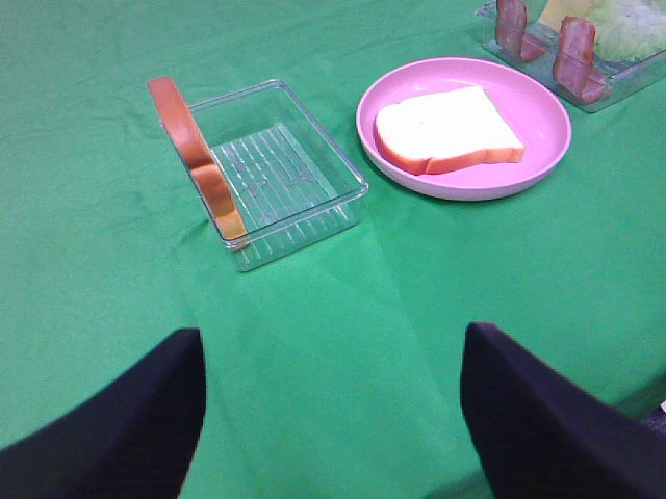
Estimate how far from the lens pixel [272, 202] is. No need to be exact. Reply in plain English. Depth: 493 mm.
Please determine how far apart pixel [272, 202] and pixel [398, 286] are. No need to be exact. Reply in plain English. ~150 mm
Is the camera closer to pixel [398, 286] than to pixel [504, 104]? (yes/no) yes
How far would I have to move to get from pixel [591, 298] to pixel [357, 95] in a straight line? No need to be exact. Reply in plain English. Roughly 337 mm.
